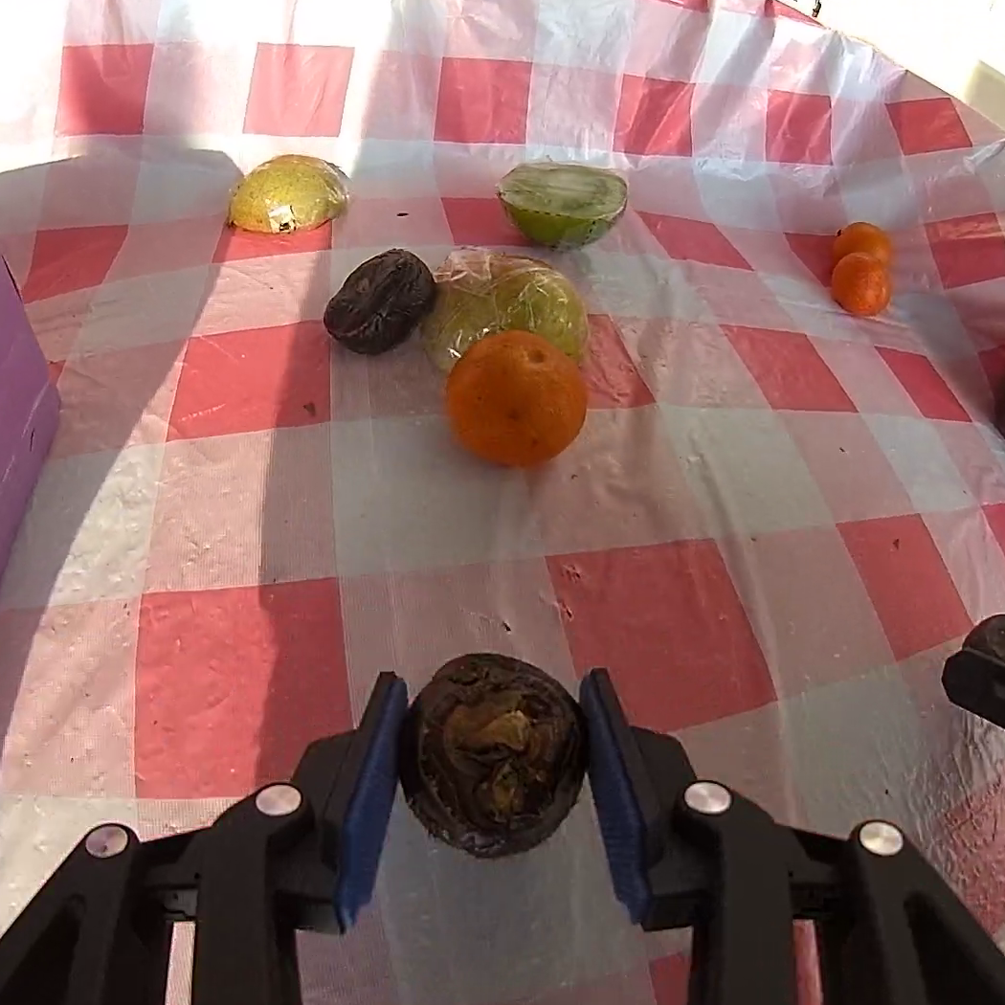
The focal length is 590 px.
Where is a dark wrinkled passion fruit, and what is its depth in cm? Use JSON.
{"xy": [493, 782], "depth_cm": 9.5}
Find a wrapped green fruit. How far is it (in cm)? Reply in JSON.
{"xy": [506, 307], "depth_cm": 18.0}
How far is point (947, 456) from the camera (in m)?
0.230
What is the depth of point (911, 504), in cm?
20.5
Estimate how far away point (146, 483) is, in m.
0.159
